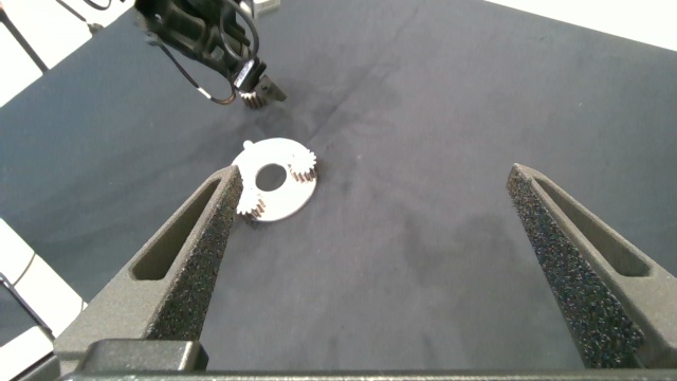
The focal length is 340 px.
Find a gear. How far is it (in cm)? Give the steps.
Location: (304, 160)
Edge pixels: (302, 151), (302, 181)
Span in the image = 181 − 151 = 30 px
Actual span ≈ 4.3 cm
Depth = focal length × actual span ÷ span in the image = 340 × 4.3 ÷ 30 = 48.7 cm
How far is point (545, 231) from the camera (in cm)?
10.2
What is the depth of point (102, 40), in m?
0.735
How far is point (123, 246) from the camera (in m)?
0.499
